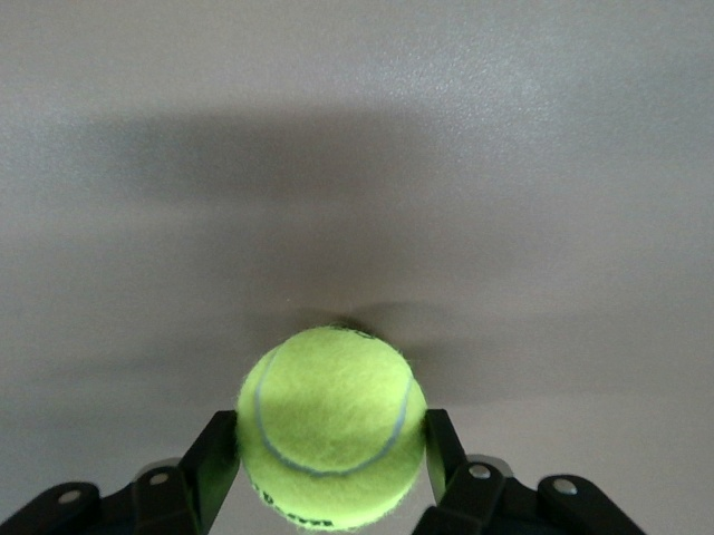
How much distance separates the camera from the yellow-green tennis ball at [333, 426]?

Looks like 5.0 in.

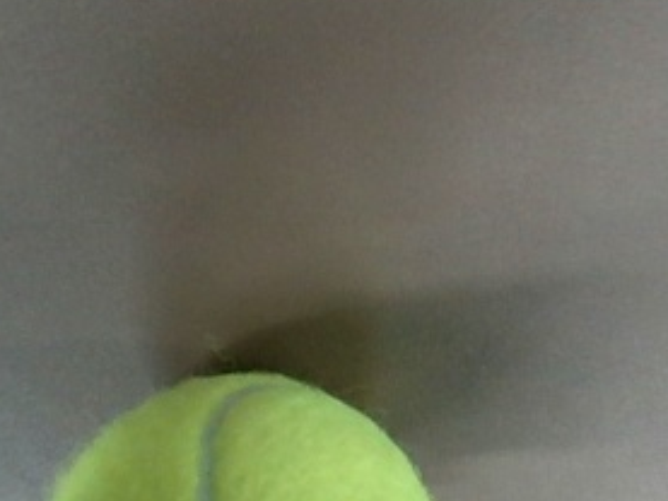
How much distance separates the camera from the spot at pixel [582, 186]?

Looks like 5.8 in.

